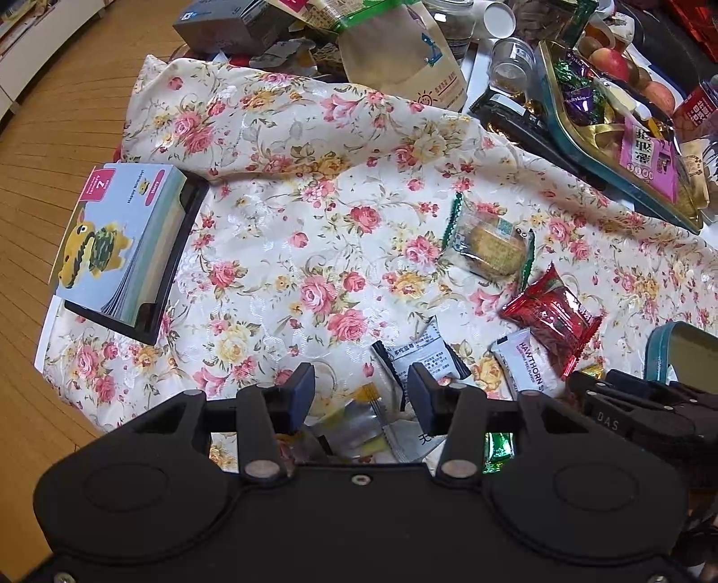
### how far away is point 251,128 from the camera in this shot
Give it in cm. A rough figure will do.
23 centimeters or so.

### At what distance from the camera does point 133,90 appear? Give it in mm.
Roughly 206 millimeters.

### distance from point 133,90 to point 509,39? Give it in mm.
Roughly 415 millimeters in a straight line.

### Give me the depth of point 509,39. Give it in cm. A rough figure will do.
Estimated at 29 centimeters.

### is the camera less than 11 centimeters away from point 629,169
no

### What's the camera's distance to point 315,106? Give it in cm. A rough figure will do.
It's 22 centimeters away.

